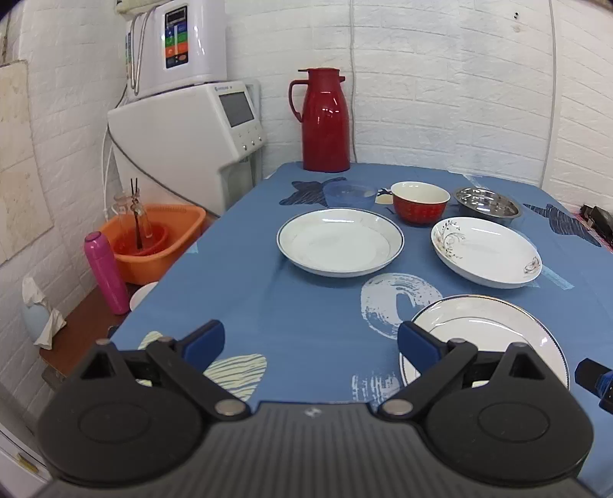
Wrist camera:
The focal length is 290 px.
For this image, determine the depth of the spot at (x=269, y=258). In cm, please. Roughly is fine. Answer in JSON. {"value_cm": 38}
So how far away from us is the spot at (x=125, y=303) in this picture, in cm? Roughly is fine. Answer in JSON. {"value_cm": 52}
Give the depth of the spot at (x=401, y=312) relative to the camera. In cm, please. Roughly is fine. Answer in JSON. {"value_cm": 29}
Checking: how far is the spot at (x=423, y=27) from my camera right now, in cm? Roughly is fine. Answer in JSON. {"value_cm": 55}
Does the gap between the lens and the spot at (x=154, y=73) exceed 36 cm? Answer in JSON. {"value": true}
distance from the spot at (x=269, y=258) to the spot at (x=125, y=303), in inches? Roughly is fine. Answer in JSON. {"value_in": 16}
